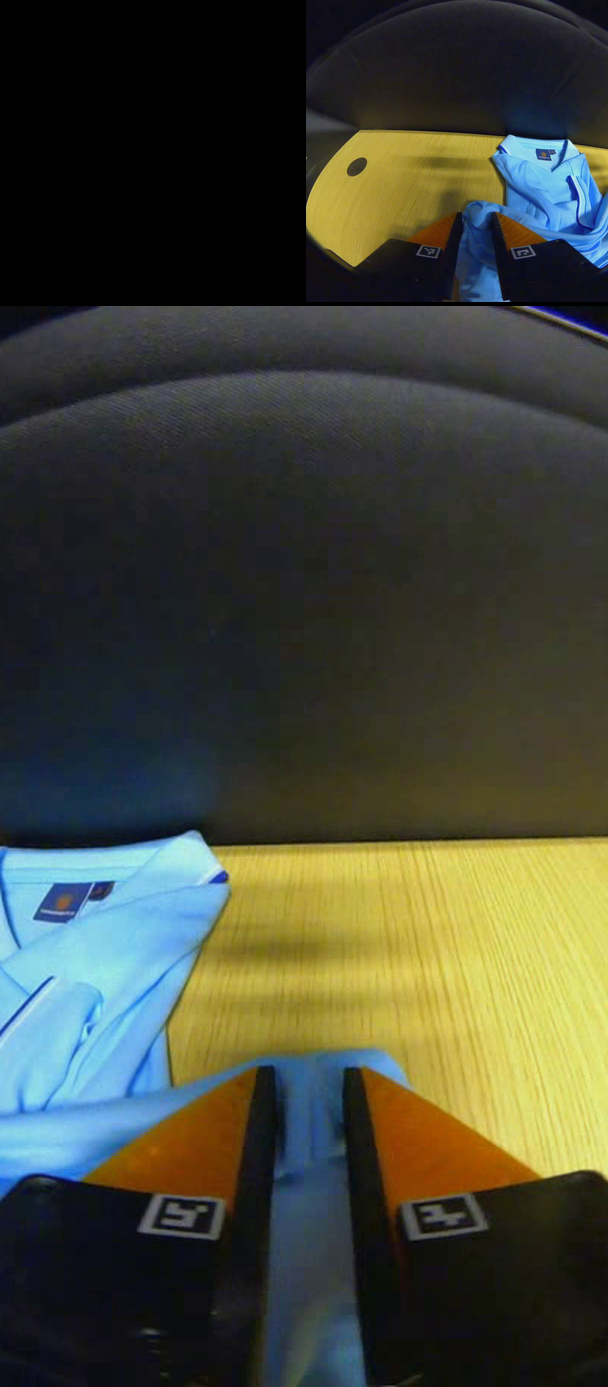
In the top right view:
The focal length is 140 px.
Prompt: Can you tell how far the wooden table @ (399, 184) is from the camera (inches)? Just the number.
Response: 7.3

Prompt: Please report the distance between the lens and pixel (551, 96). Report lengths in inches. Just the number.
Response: 6.8

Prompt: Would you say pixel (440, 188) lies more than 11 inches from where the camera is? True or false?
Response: False.

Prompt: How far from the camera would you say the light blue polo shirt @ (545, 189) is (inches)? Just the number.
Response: 5.6

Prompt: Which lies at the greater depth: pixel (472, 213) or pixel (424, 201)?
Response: pixel (424, 201)

